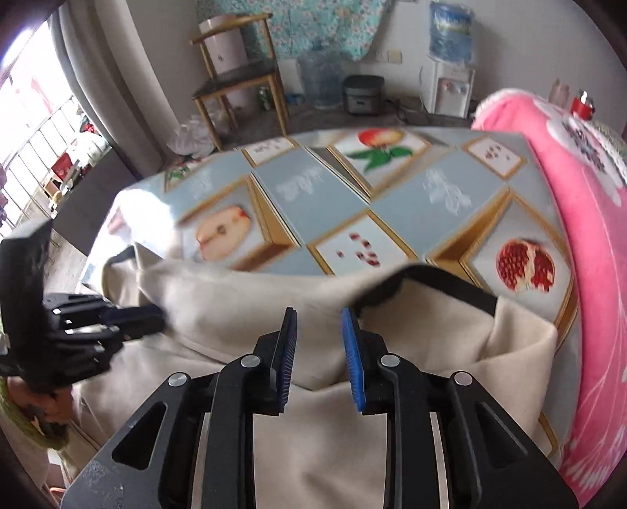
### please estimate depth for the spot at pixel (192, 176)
Its depth is about 30.7 centimeters.

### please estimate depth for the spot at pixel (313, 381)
Its depth is about 13.4 centimeters.

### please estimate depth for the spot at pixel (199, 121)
Its depth is about 112.8 centimeters.

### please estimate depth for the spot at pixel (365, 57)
Its depth is about 109.2 centimeters.

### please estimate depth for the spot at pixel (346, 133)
Its depth is about 29.1 centimeters.

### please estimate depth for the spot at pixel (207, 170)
Its depth is about 30.6 centimeters.

